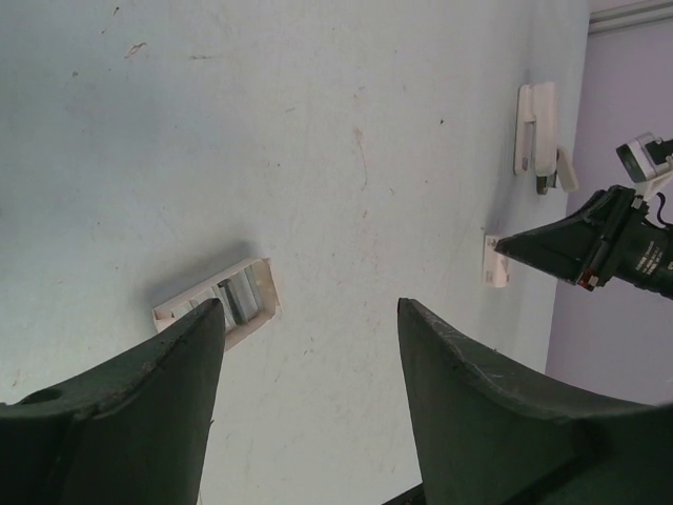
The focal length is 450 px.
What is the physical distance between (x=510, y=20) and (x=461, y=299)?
1.003 feet

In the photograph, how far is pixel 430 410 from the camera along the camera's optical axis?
0.106 meters

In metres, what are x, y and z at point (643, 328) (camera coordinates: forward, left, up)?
(0.735, -0.485, -0.121)

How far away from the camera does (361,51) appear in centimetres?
29.0

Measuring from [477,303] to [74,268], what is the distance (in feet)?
1.359

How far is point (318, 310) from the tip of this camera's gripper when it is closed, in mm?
130

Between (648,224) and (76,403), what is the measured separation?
0.490m

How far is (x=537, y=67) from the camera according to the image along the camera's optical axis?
0.583 m

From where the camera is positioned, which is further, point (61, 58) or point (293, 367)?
point (293, 367)

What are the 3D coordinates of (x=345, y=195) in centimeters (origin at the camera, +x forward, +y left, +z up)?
(29.0, -0.5, 3.7)

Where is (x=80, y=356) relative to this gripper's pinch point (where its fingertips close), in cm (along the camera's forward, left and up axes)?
(1.7, 8.8, -2.1)

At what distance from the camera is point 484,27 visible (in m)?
0.442

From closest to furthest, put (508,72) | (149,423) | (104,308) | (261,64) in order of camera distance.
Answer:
(149,423), (104,308), (261,64), (508,72)

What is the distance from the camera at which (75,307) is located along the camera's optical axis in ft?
0.536

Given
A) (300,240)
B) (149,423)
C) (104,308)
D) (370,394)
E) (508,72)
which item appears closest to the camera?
(149,423)

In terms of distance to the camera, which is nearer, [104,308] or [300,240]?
[104,308]

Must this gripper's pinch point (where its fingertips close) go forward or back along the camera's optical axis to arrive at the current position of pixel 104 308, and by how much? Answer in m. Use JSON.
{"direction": "forward", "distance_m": 0.023}

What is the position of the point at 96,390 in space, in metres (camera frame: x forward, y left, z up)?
(0.073, 0.040, -0.023)

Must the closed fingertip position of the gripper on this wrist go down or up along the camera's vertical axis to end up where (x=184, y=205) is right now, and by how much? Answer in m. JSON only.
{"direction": "up", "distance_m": 0.039}

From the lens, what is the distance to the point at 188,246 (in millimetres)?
200

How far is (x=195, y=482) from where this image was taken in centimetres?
10.9

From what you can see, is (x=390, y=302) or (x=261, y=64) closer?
(x=261, y=64)

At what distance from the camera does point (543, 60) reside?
60.1 centimetres

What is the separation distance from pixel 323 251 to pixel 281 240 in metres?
0.038

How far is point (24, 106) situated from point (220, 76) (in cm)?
8.6

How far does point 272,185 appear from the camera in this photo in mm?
239

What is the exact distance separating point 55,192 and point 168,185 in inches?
1.80
